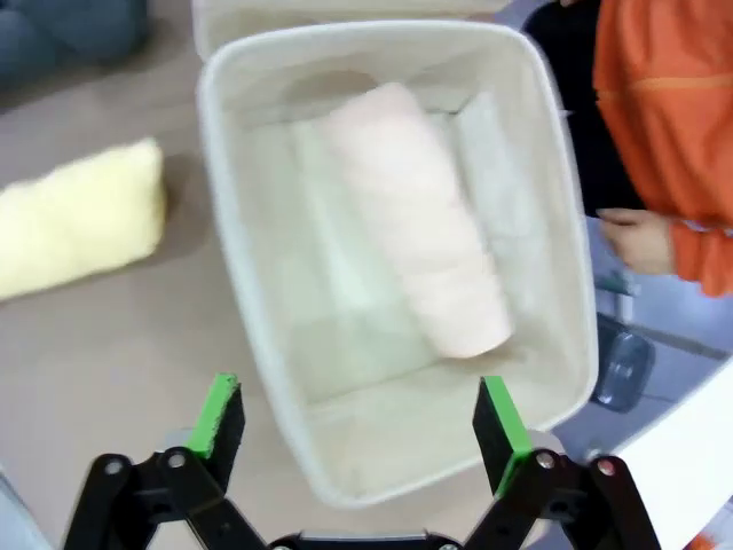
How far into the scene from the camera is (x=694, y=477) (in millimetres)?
644

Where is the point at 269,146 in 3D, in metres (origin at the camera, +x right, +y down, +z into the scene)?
(-0.077, -0.108, 0.308)

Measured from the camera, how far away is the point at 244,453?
33.5cm

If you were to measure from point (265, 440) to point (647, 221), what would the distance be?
538 millimetres

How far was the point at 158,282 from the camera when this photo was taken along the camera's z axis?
298 millimetres

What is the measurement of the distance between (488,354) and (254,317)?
23.8cm

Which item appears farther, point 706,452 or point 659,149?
point 706,452

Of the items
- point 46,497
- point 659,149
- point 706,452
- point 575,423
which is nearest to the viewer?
point 46,497

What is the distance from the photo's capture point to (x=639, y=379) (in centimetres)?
133.1

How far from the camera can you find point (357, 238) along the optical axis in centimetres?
34.4

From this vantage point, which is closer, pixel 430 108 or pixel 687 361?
pixel 430 108

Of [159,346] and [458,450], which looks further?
[159,346]

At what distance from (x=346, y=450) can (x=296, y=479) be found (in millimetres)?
106

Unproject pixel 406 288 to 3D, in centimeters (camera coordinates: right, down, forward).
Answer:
(2.9, 0.4, 30.9)

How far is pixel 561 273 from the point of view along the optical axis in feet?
0.947

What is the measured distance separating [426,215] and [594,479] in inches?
8.70

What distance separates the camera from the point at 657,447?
21.95 inches

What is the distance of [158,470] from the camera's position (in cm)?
8.5

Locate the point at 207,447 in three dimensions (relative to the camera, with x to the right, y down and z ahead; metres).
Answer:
(-0.042, 0.043, 0.097)

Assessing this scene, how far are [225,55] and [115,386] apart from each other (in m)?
0.270

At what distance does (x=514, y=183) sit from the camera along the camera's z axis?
1.017ft

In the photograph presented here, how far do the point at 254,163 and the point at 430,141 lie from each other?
134mm

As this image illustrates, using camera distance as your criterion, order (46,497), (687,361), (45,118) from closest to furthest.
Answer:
(45,118), (46,497), (687,361)
